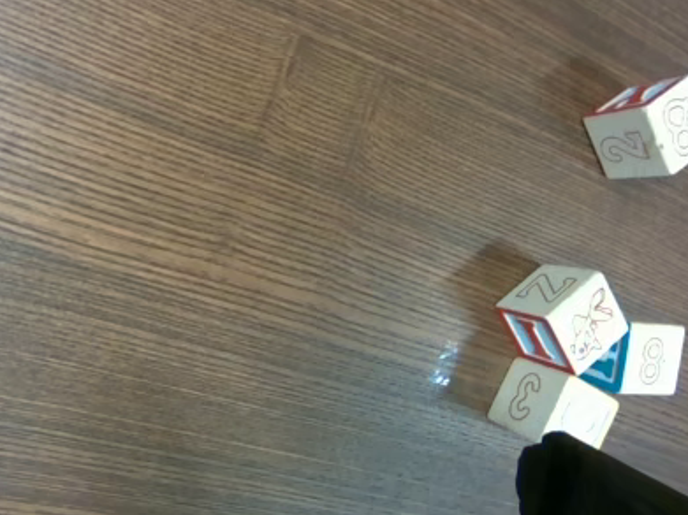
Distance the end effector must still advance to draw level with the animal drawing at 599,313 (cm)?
~11 cm
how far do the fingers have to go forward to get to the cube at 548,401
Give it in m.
~0.10 m
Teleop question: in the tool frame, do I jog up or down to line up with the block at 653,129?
up
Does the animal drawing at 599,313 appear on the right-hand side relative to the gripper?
yes
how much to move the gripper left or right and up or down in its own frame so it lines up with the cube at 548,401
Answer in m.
right: 0.11 m, down: 0.07 m
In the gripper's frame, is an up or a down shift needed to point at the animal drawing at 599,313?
down
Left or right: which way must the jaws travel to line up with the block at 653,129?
right
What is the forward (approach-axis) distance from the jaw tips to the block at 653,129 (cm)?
~15 cm
